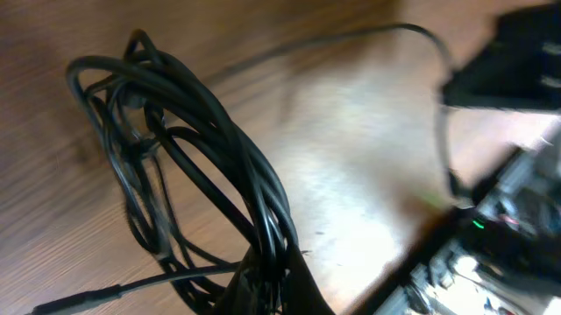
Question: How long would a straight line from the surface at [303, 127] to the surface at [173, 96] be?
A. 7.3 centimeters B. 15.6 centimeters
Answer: B

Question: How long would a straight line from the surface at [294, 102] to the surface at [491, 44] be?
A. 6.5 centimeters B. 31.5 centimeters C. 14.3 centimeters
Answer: C

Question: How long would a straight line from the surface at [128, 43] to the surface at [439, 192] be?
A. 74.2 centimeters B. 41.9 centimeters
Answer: B

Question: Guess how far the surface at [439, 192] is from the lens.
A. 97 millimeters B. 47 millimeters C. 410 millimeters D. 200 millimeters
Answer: C

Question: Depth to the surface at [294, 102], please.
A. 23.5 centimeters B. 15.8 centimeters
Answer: A

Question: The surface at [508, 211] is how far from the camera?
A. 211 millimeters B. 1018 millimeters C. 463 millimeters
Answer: C

